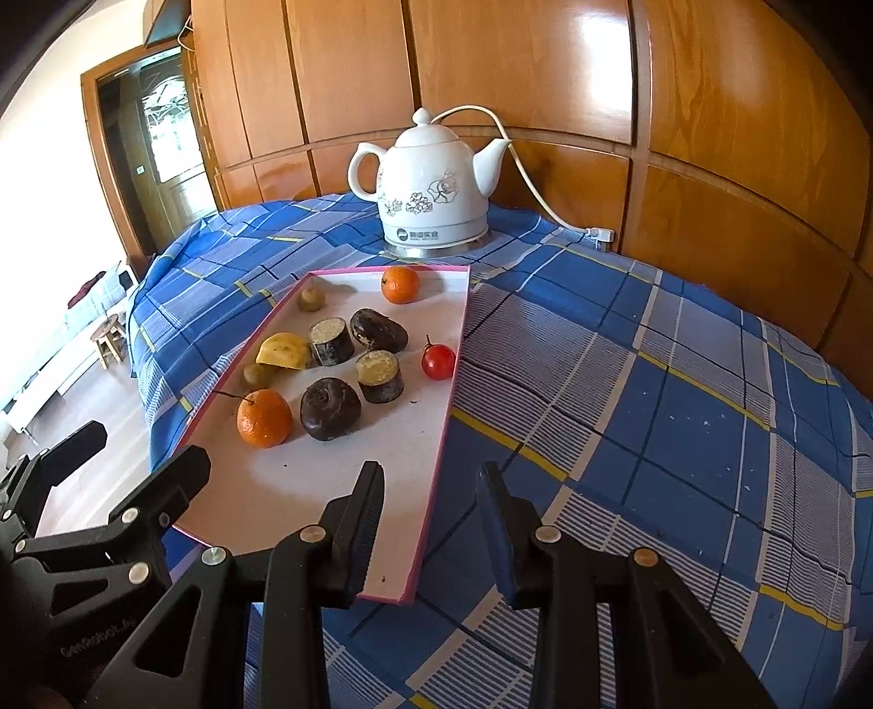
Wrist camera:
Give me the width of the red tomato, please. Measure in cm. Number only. 2.4
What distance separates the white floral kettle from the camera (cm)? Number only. 34.9
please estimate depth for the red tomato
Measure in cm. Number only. 23.8
